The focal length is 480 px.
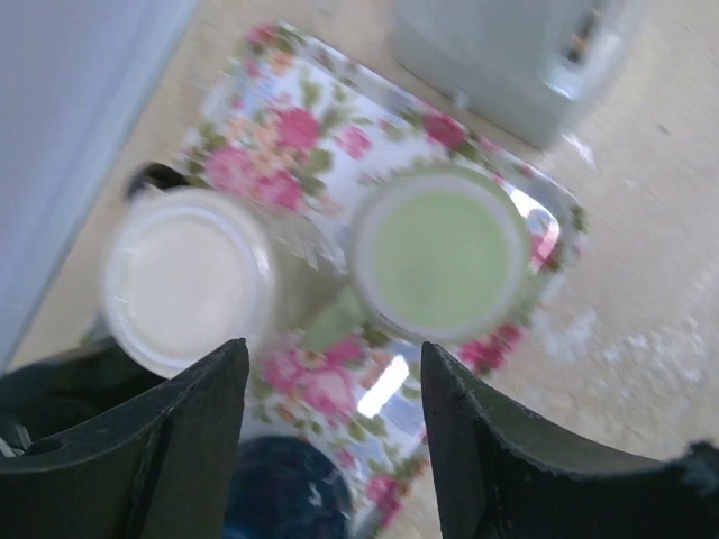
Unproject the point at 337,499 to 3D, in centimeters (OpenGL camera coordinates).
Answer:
(-1.2, -12.8, -26.7)

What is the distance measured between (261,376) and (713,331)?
0.808 feet

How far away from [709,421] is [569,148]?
0.160 m

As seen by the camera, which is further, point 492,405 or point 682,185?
point 682,185

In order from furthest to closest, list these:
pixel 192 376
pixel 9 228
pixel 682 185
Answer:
1. pixel 9 228
2. pixel 682 185
3. pixel 192 376

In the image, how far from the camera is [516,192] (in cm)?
25.6

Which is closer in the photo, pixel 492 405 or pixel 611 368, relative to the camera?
pixel 492 405

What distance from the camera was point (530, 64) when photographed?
0.631 feet

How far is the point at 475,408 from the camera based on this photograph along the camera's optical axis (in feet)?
0.300

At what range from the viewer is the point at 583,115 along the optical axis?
0.240m

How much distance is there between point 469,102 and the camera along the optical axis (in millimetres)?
253

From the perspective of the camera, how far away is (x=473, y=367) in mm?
264

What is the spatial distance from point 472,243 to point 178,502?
11.3 centimetres

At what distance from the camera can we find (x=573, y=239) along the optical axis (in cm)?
24.3

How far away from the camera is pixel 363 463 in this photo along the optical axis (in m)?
0.279

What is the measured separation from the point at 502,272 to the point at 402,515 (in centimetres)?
18.8

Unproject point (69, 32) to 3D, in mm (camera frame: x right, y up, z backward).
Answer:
(-165, 135, -273)

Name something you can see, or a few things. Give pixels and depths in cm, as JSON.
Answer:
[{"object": "dark blue mug", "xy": [287, 494], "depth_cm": 23.8}, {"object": "green cup", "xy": [438, 253], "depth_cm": 16.2}, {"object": "cream-white cup", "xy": [185, 275], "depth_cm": 20.0}, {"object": "floral tray", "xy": [298, 129], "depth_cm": 27.7}]
